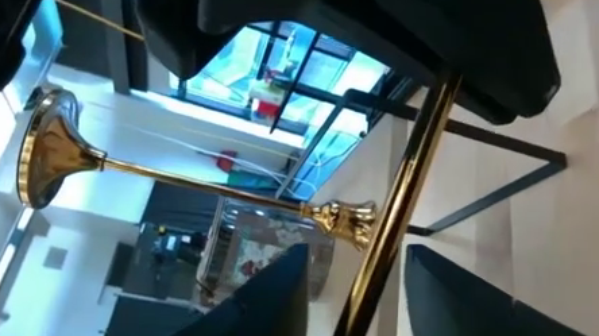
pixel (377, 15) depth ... 0.097 m
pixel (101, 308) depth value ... 3.560 m
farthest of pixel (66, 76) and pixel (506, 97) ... Pixel (66, 76)
